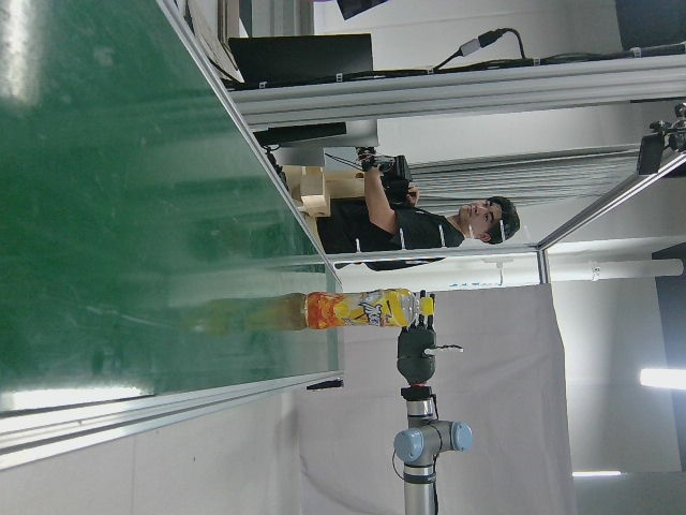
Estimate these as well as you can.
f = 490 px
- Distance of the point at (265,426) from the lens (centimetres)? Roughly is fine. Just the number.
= 135
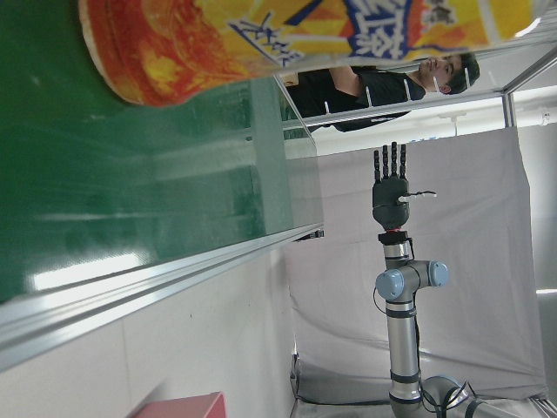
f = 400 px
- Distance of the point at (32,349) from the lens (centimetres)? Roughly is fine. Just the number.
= 13
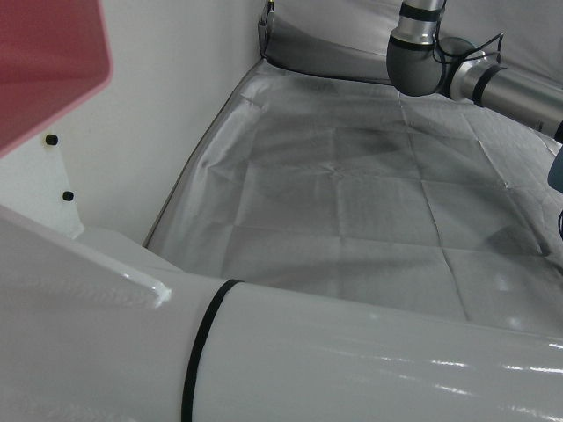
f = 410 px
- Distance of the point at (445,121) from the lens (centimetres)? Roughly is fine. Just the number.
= 113
